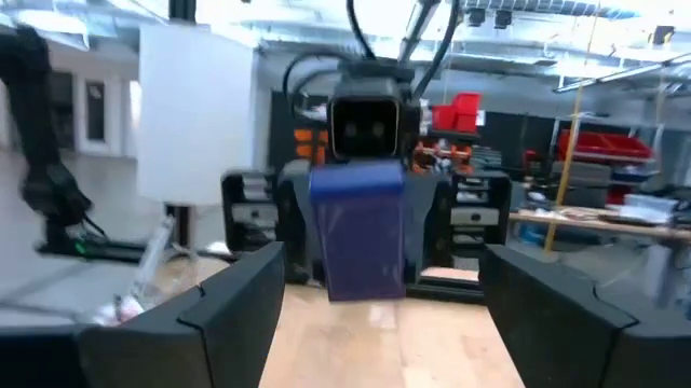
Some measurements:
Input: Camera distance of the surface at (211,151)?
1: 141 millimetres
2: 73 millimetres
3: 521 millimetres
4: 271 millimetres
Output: 3
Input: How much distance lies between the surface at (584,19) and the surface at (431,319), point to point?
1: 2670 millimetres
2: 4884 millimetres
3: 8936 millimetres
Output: 2
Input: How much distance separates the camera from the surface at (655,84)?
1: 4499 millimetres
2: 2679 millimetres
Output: 1
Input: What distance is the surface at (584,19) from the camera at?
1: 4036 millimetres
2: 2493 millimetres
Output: 1
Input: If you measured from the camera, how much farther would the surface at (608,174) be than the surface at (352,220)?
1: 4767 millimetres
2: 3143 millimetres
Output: 2
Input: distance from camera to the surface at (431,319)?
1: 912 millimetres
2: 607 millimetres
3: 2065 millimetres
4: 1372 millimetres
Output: 2
